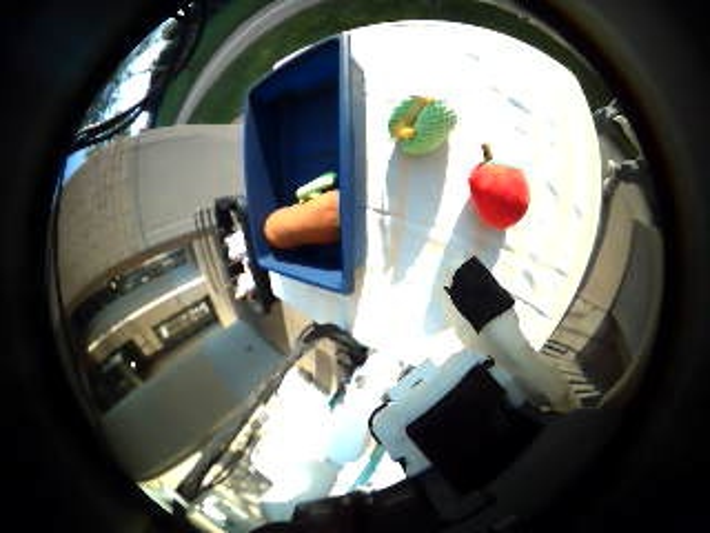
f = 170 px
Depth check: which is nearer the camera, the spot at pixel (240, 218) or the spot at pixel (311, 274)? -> The spot at pixel (311, 274)
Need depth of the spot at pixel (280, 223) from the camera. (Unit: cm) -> 27.5 centimeters
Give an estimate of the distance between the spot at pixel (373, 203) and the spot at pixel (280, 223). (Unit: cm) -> 16.3 centimeters
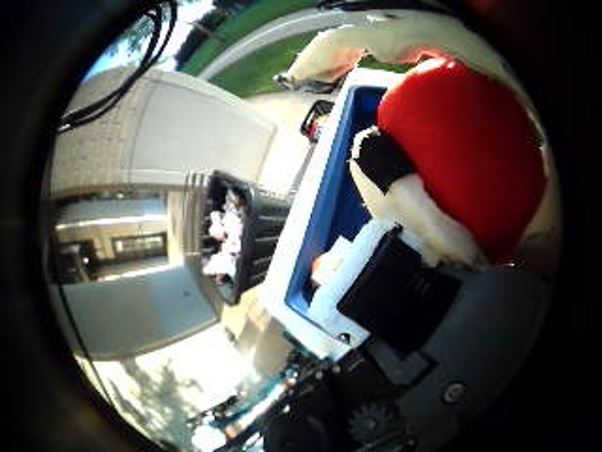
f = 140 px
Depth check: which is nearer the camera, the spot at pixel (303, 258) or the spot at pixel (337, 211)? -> The spot at pixel (303, 258)
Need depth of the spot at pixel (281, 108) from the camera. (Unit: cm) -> 132.6 centimeters
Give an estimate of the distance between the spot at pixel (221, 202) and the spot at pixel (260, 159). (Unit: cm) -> 89.2 centimeters
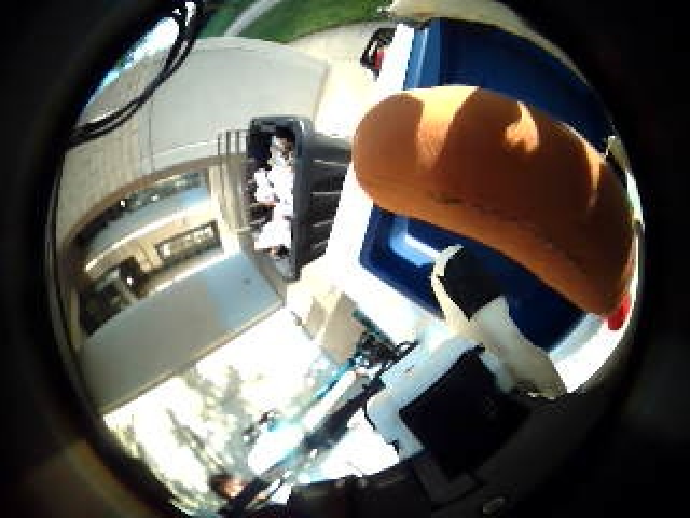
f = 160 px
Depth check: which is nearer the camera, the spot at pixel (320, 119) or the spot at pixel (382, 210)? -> The spot at pixel (382, 210)
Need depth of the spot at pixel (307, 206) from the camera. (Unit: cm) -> 40.9 centimeters
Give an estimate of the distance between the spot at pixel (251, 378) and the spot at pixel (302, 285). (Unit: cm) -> 185.0 centimeters
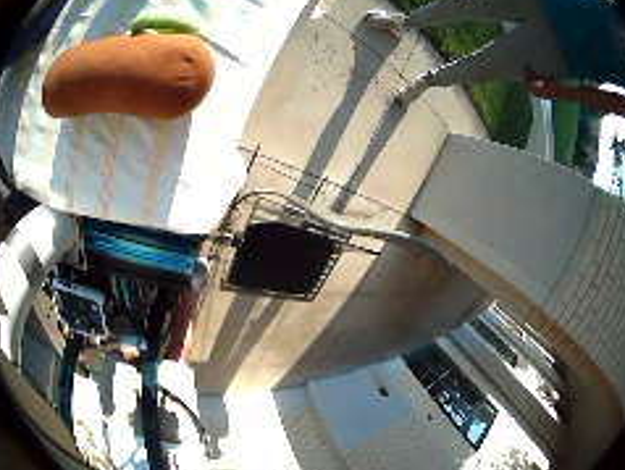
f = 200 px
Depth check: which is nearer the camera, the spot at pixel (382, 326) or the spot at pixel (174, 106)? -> The spot at pixel (174, 106)
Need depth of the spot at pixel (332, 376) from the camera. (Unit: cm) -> 285.9 centimeters
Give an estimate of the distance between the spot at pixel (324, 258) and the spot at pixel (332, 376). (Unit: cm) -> 308.9 centimeters
